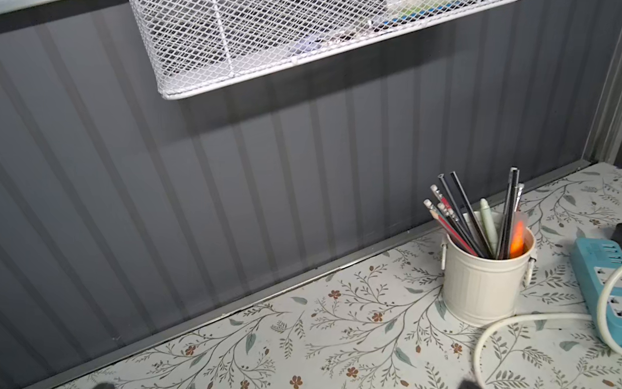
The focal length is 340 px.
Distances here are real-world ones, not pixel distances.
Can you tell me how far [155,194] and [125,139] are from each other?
0.265ft

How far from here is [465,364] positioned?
1.411ft

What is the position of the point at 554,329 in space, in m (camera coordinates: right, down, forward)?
(0.308, 0.163, 0.454)

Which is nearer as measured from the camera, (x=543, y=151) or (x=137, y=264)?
(x=137, y=264)

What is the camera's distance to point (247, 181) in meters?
0.500

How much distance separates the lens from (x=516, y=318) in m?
0.466

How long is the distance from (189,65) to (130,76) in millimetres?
145

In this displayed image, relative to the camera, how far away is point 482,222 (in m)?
0.472

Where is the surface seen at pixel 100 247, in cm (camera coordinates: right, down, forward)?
(-30.2, 7.1, 45.8)

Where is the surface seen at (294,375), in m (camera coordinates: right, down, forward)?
(-0.023, 0.226, 0.443)

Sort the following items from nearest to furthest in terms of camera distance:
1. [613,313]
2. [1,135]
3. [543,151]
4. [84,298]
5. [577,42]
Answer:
[1,135], [613,313], [84,298], [577,42], [543,151]

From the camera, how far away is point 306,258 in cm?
60.7

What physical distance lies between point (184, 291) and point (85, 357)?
0.196 meters

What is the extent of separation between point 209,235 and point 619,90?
777 millimetres

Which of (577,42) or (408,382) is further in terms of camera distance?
(577,42)

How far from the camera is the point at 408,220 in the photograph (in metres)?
0.659

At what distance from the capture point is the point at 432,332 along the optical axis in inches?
18.49

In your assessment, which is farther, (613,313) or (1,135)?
(613,313)

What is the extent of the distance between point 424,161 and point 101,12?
1.667 feet

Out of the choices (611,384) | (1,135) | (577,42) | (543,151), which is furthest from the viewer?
(543,151)

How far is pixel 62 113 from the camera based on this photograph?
37.4cm

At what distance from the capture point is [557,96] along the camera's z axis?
2.162 ft

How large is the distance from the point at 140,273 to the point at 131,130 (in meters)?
0.215
